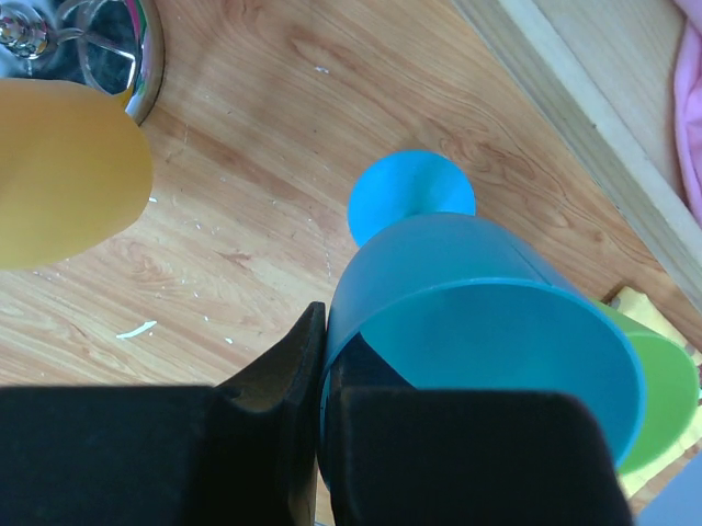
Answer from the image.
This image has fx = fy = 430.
The distance from the camera to the spot at (676,41) is 12.0 inches.
Measured from the camera, the farther of the spot at (396,454) and the spot at (540,281) is the spot at (540,281).
Between the spot at (660,415) and the spot at (621,289), the one closer to the camera is the spot at (660,415).
Measured from the camera, the spot at (231,34) is 11.0 inches away.
From where the picture was taken, the spot at (135,435) is about 1.3 inches away.
